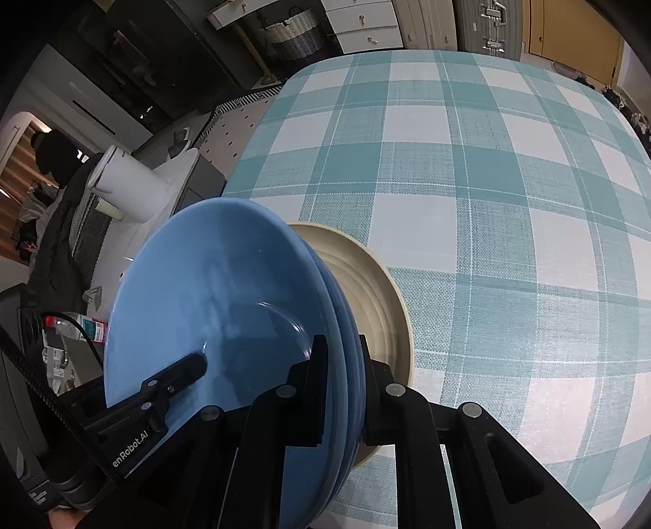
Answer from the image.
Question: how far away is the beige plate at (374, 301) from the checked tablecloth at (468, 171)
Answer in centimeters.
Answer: approx 15.8 cm

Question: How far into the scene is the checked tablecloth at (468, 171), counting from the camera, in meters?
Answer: Somewhere near 0.198 m.

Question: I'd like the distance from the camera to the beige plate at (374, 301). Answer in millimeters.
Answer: Roughly 171 mm from the viewpoint.

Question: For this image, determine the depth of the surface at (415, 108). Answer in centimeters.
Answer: About 24.0 cm.

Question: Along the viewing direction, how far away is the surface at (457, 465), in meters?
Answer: That's 0.054 m.

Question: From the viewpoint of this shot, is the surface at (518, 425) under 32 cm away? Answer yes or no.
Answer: yes

